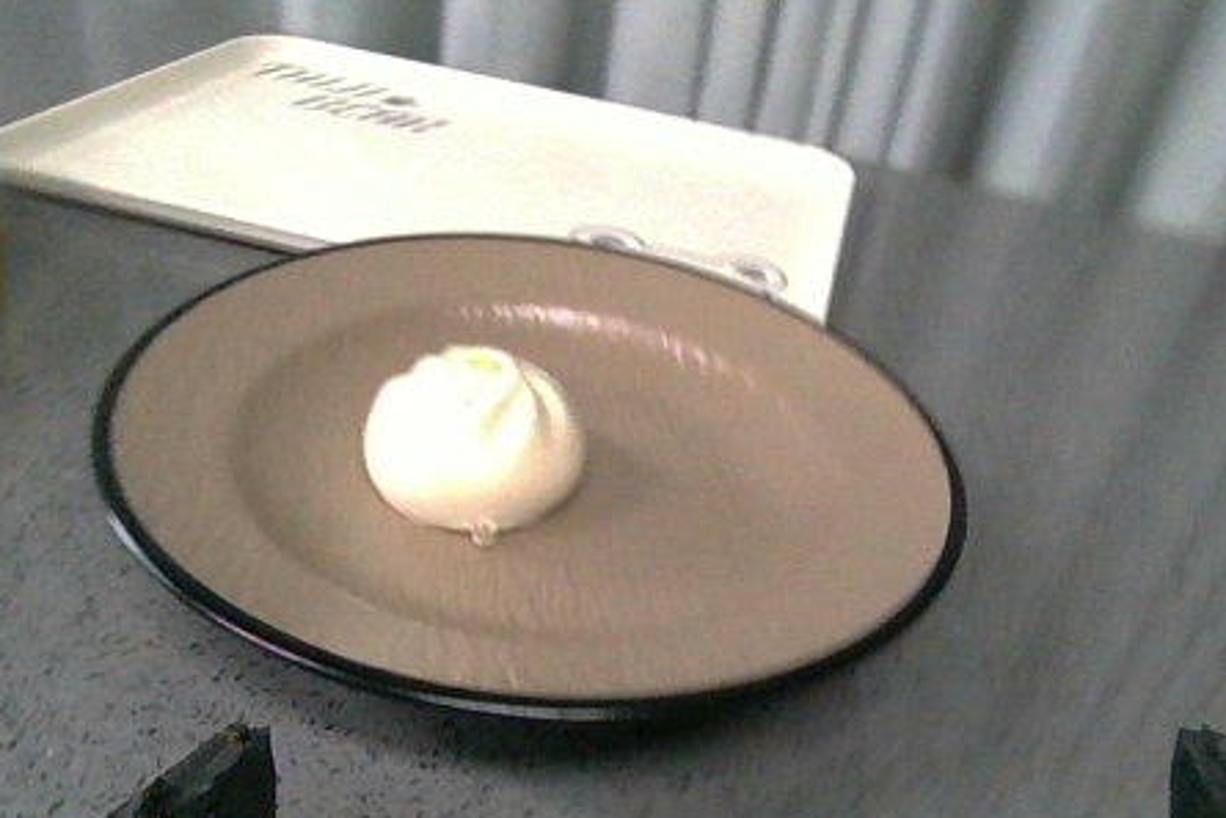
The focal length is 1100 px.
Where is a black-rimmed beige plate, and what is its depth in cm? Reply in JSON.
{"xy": [761, 521], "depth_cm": 30.2}
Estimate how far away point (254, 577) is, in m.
0.231
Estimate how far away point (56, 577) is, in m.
0.285
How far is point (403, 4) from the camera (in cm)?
74.0
